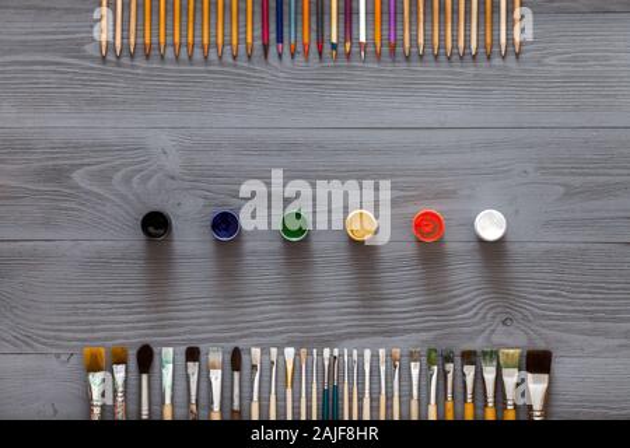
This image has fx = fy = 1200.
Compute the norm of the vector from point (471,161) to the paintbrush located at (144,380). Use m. approx. 0.42 m
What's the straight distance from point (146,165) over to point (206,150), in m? approx. 0.07 m
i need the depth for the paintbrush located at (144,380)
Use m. approx. 1.29 m
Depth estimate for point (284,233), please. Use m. approx. 1.29 m
